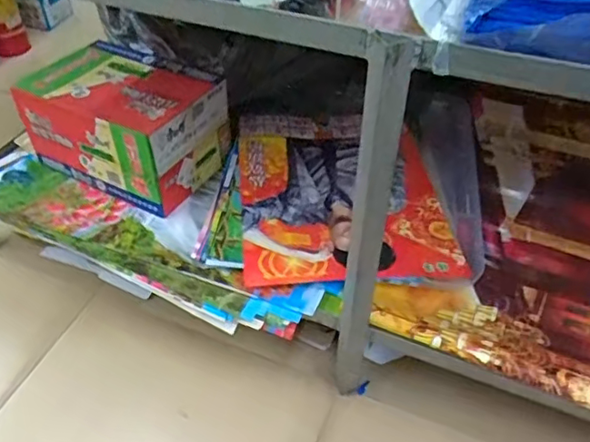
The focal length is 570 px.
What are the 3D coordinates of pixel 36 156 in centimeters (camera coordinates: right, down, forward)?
(-60.1, -15.0, 130.5)

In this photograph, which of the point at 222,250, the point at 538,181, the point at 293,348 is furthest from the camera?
the point at 538,181

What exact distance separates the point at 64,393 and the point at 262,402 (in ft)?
1.309

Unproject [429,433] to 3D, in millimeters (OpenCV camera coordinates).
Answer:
(252, 399, 1074)

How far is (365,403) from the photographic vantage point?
1108mm

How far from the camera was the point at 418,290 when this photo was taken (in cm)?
103.8

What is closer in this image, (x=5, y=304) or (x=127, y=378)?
(x=127, y=378)

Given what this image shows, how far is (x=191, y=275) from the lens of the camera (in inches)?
40.84

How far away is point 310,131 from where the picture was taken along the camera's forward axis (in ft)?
4.653

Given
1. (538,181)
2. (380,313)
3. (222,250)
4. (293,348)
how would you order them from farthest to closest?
(538,181), (293,348), (222,250), (380,313)

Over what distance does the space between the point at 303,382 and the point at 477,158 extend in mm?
671

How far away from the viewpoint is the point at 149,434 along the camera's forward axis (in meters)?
1.084

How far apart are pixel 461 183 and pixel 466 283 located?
14.01 inches

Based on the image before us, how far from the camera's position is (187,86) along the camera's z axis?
1.185 metres

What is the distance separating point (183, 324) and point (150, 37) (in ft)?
2.074

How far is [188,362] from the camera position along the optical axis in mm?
1154

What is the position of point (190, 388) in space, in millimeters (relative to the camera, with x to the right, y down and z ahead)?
(-208, 335, 1125)

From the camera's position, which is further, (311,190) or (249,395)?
(311,190)

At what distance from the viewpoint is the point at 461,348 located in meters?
0.924

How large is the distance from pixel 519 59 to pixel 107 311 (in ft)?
3.333

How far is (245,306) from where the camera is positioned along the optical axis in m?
1.004

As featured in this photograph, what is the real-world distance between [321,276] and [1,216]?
2.190 feet
